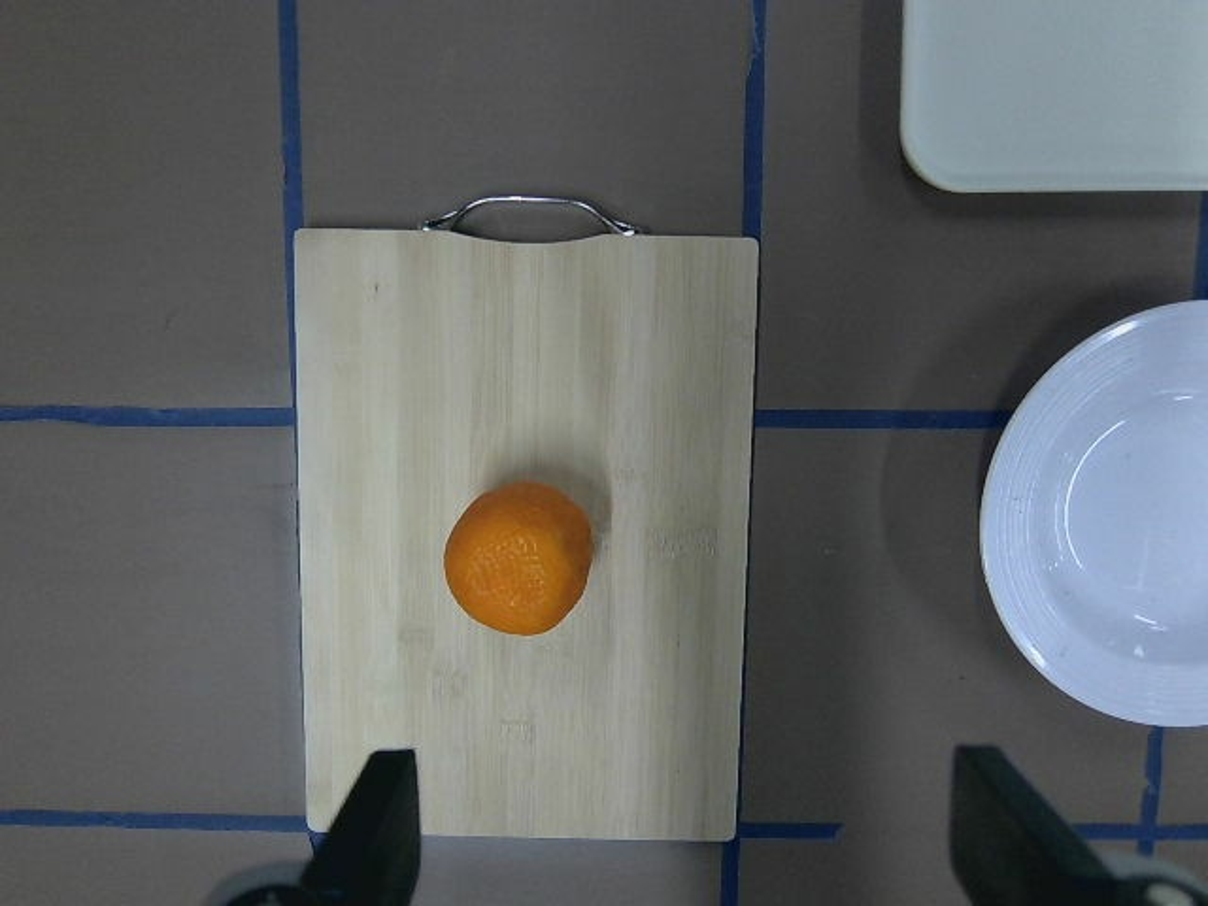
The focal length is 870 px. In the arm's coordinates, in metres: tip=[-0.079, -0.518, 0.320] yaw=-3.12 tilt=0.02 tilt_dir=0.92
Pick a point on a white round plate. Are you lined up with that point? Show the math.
White round plate: pixel (1097, 486)
Going straight down, the gripper lands at: (640, 492)
Gap right in the picture ≈ 0.246 m
Gap up in the picture ≈ 0.001 m
Picture right, in the arm's axes = (cos(yaw), sin(yaw)) = (cos(-3.12), sin(-3.12)) = (-1.000, -0.022)
Picture up, in the arm's axes = (-sin(yaw), cos(yaw)) = (0.022, -1.000)
Move = gap right × picture right + gap up × picture up = 0.246 × (-1.000, -0.022) + 0.001 × (0.022, -1.000) = (-0.246, -0.006) m
Goal = tip + move = (-0.079, -0.518) + (-0.246, -0.006) = (-0.325, -0.524) m
Length of the move = √((-0.246)² + (-0.006)²) = 0.246 m
Lined up (within 0.02 m)? 0.246 ≥ 0.02, so no
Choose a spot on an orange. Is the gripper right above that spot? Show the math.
Orange: pixel (518, 552)
Going straight down, the gripper lands at: (640, 492)
Gap right in the picture ≈ -0.057 m
Gap up in the picture ≈ -0.017 m
Picture right, in the arm's axes = (cos(yaw), sin(yaw)) = (cos(-3.12), sin(-3.12)) = (-1.000, -0.022)
Picture up, in the arm's axes = (-sin(yaw), cos(yaw)) = (0.022, -1.000)
Move = gap right × picture right + gap up × picture up = -0.057 × (-1.000, -0.022) + (-0.017) × (0.022, -1.000) = (0.057, 0.018) m
Goal = tip + move = (-0.079, -0.518) + (0.057, 0.018) = (-0.022, -0.500) m
Length of the move = √(0.057² + 0.018²) = 0.060 m
Lined up (within 0.02 m)? 0.060 ≥ 0.02, so no
